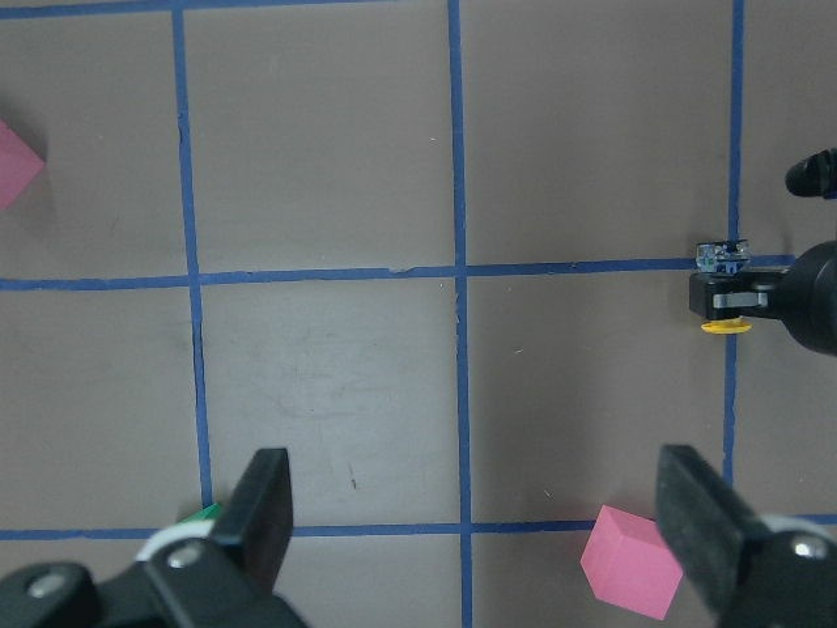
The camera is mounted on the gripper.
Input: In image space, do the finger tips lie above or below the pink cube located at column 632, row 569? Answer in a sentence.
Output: The finger tips appear above the pink cube located at column 632, row 569 in the picture.
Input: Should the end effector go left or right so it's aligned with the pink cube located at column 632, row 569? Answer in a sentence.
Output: Relative to the gripper, the pink cube located at column 632, row 569 is on the right.
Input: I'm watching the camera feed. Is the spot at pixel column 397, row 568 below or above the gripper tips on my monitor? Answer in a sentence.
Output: In the picture, the spot at pixel column 397, row 568 is below the gripper tips.
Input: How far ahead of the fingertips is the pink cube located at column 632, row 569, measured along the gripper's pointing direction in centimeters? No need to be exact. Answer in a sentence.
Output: Looking down the gripper's axis, the fingertips are behind the pink cube located at column 632, row 569 by 30cm.
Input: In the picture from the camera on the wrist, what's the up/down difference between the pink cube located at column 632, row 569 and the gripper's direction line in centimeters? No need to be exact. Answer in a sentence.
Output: In the end effector frame, the vertical misalignment between the approach axis and the pink cube located at column 632, row 569 is 24cm down.
